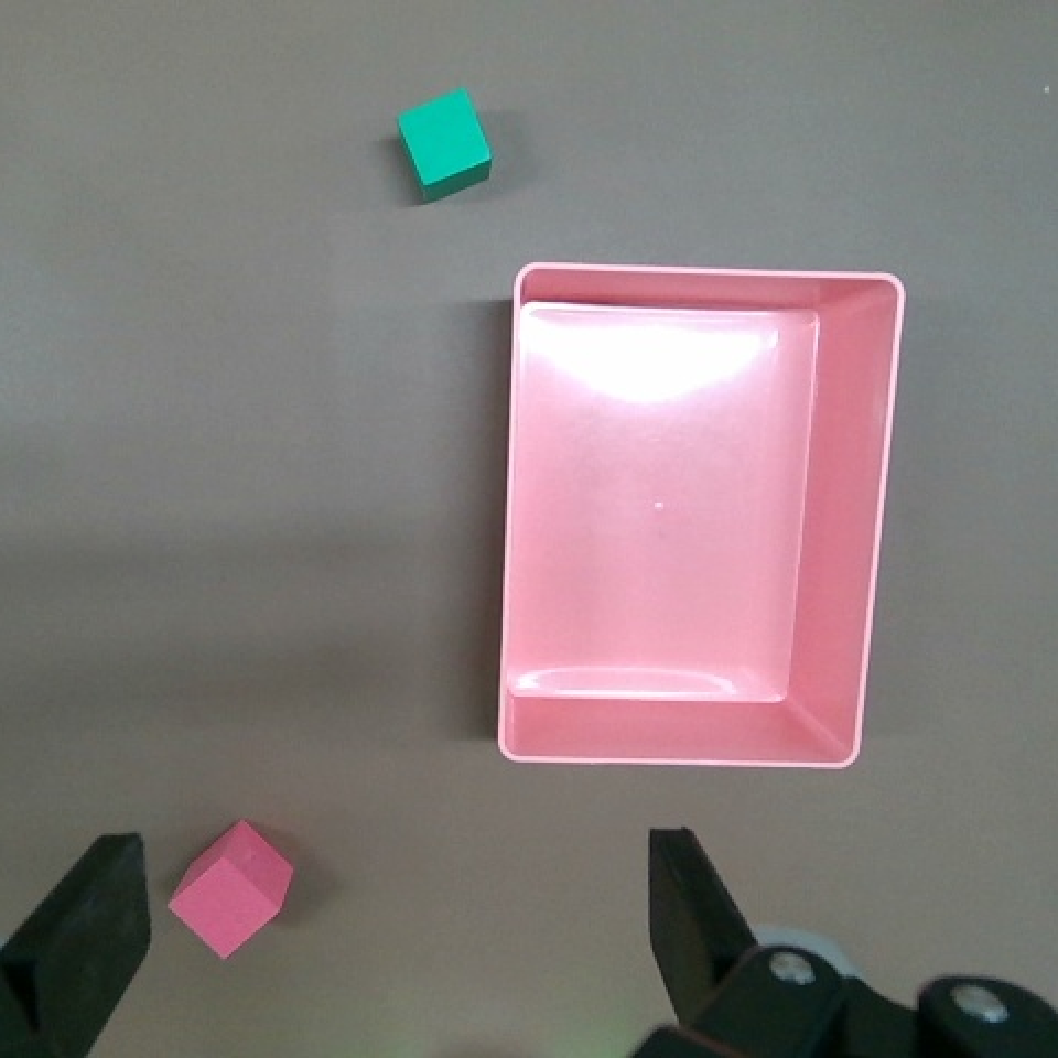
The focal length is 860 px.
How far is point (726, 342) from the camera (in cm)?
62.3
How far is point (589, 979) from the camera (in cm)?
70.4
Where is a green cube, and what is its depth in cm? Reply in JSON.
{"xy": [441, 133], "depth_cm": 56.4}
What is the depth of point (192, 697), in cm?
67.0
